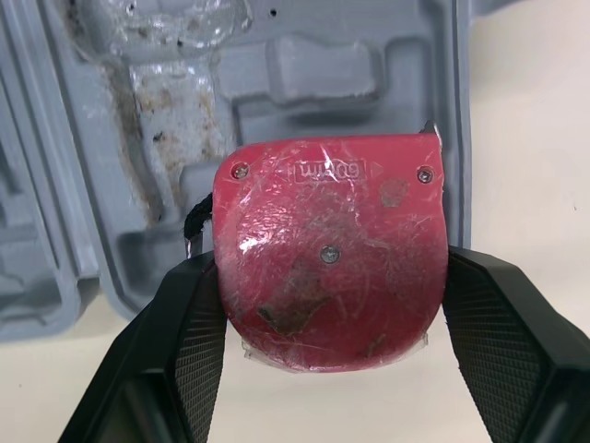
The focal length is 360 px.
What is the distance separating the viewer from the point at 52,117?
0.111 m

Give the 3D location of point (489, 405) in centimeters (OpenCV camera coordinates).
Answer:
(3.9, 3.7, 7.3)

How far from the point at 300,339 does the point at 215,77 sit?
85 millimetres

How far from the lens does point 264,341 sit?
0.085m

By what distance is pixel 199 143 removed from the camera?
0.402 feet

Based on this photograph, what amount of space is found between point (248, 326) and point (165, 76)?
8.5cm

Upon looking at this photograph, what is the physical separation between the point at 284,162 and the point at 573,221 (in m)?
0.119

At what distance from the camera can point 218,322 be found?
86 millimetres

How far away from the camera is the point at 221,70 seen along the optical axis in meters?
0.117

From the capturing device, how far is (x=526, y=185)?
0.133m

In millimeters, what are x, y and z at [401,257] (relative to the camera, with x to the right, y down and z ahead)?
(24, 8, 86)

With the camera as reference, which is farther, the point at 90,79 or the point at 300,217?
the point at 90,79

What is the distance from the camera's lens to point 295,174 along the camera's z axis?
8.8 cm

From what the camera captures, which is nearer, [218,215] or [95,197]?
[218,215]

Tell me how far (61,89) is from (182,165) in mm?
42

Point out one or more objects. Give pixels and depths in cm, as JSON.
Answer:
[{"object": "tape measure", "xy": [327, 245], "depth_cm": 8.6}]

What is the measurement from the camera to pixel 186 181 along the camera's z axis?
0.125 meters
